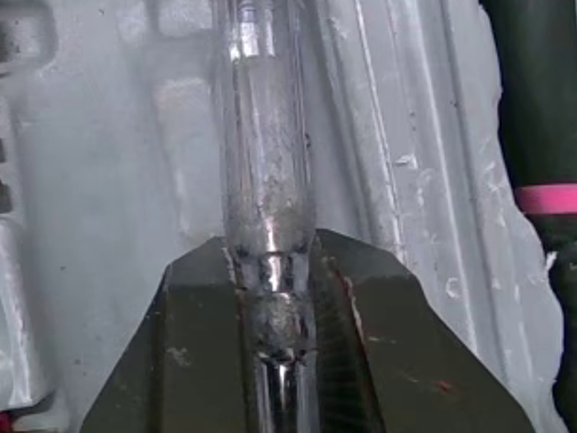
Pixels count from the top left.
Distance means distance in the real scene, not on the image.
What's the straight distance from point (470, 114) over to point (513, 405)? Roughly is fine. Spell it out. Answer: Fifty millimetres
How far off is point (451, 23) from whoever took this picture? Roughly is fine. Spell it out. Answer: One hundred five millimetres
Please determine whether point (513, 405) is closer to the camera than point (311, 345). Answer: Yes
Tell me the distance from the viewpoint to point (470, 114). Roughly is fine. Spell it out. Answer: One hundred six millimetres
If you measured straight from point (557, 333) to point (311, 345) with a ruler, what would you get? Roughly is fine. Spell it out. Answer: Thirty-six millimetres
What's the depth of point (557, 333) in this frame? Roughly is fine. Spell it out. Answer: One hundred nine millimetres
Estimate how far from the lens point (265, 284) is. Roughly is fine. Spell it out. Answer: One hundred millimetres
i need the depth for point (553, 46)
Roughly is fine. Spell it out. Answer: One hundred eight millimetres
